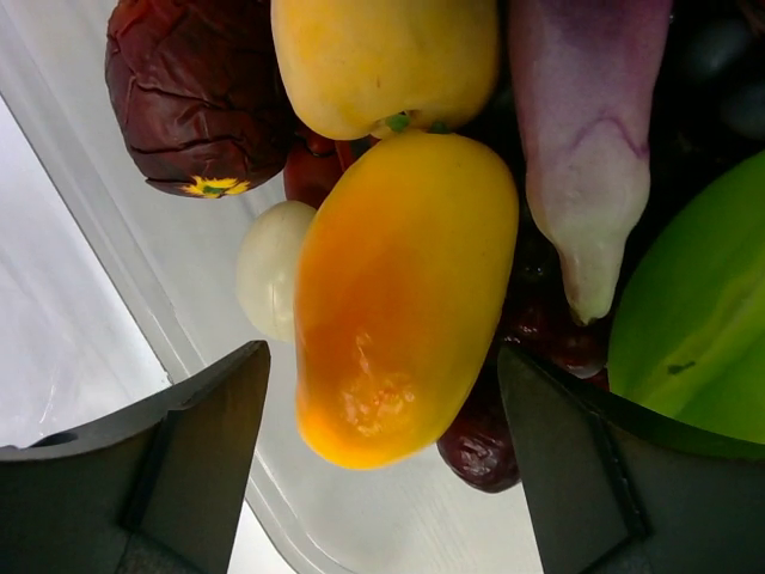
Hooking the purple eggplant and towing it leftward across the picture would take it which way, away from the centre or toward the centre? toward the centre
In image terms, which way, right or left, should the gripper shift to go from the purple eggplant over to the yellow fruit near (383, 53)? left
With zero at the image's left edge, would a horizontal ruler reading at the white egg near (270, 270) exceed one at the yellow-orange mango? no
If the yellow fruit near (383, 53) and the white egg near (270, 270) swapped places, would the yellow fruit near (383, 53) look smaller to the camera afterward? yes
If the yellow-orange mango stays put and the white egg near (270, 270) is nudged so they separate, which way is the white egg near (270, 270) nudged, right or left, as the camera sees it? left
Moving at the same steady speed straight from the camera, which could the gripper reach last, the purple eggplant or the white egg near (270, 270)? the white egg
